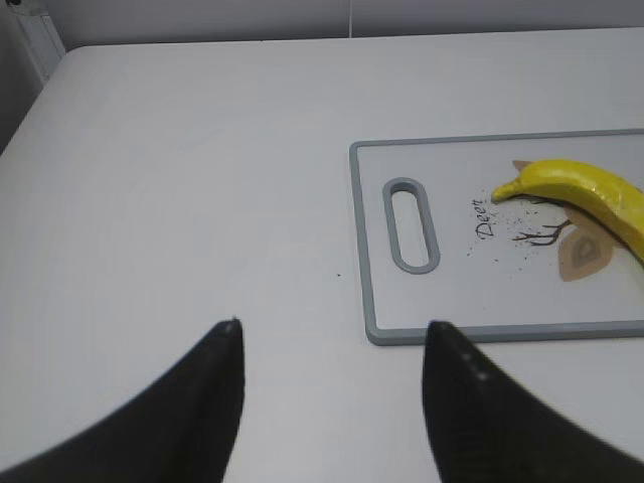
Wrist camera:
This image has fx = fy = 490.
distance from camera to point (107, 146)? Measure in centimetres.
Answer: About 54.2 cm
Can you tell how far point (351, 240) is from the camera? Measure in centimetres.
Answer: About 43.9 cm
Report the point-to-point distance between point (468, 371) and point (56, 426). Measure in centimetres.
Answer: About 34.7 cm
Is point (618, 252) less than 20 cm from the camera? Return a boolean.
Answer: False
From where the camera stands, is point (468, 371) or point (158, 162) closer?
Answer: Point (468, 371)
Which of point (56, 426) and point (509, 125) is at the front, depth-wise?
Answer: Point (56, 426)
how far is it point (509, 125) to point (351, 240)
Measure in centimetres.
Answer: About 23.2 cm
